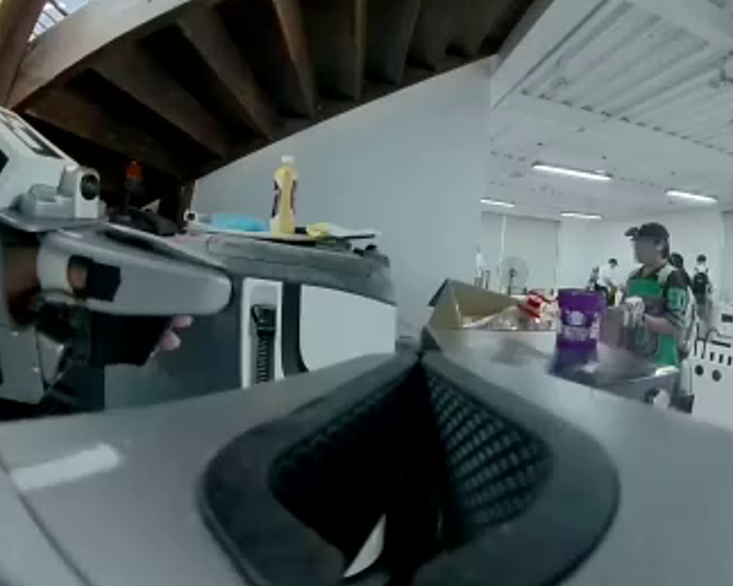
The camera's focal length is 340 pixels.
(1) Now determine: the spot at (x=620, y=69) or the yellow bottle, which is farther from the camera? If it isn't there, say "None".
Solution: spot at (x=620, y=69)
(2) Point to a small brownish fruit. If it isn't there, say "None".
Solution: None
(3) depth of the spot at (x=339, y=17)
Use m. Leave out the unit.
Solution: 1.03
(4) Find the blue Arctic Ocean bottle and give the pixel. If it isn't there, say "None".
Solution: None
